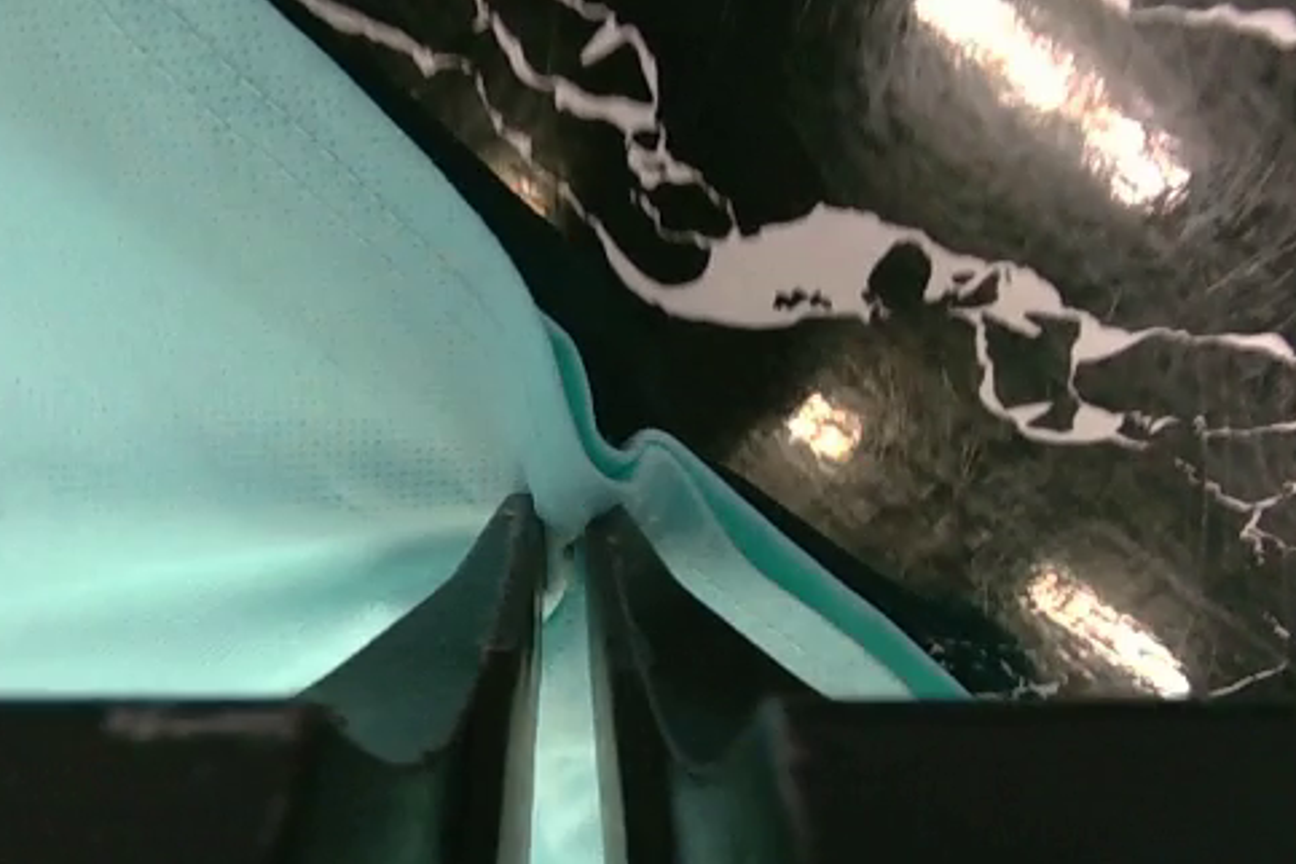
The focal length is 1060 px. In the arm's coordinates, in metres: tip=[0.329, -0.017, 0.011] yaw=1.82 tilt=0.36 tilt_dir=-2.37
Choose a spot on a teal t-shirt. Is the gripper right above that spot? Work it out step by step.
Teal t-shirt: at (28, 269)
Spot straight below the gripper: (561, 524)
Gap right in the image ≈ -0.070 m
Gap up in the image ≈ 0.036 m
Image right, in the arm's axes = (cos(yaw), sin(yaw)) = (cos(1.82), sin(1.82)) = (-0.247, 0.969)
Image up, in the arm's axes = (-sin(yaw), cos(yaw)) = (-0.969, -0.247)
Move = gap right × image right + gap up × image up = -0.070 × (-0.247, 0.969) + 0.036 × (-0.969, -0.247) = (-0.018, -0.077) m
New position = tip + move = (0.329, -0.017) + (-0.018, -0.077) = (0.311, -0.094) m
Length of the move = √((-0.018)² + (-0.077)²) = 0.079 m
Lined up (within 0.02 m)? 0.079 ≥ 0.02, so no
